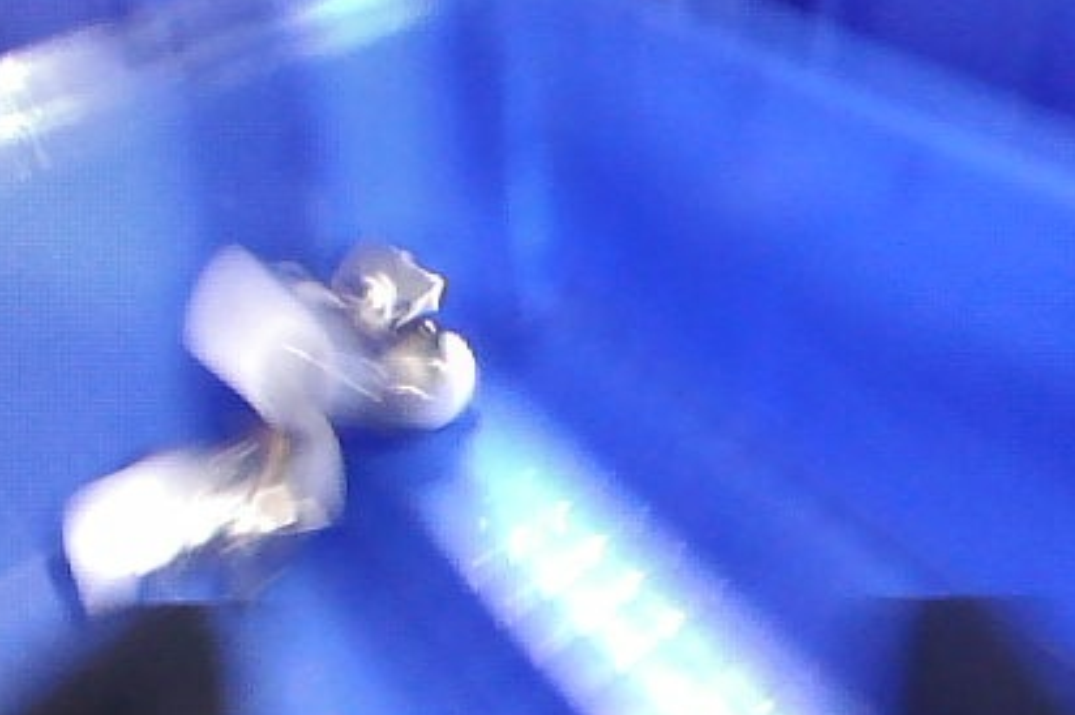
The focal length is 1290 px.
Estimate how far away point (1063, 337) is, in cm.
33.2
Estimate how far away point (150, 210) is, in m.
0.434
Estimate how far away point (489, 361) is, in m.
0.510
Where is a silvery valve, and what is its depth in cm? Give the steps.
Position in the image: (350, 350)
Edge pixels: (71, 560), (418, 267)
Size in pixels = sqrt((418 - 71)^2 + (560 - 267)^2) = 454 px
Actual size ≈ 15.6 cm
Distance from the camera = focal length * actual size / size in pixels = 1290 * 15.6 / 454 = 44.3 cm
